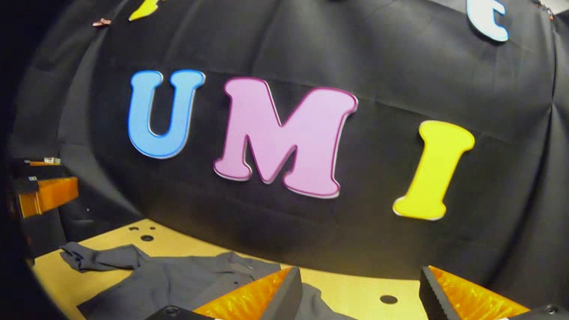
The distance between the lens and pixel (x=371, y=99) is 56.1 cm.
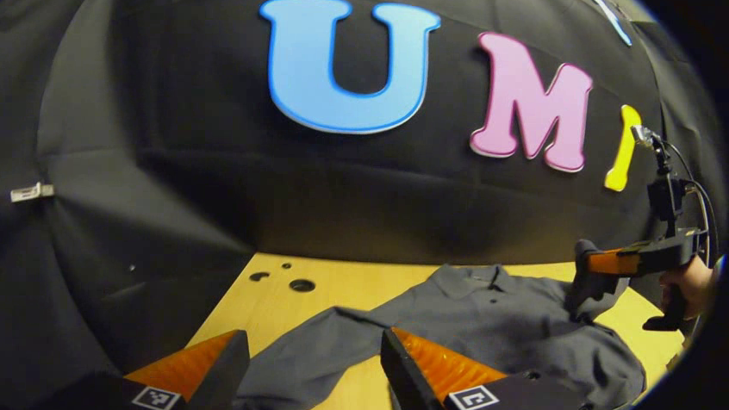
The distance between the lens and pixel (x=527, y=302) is 49.9 cm.
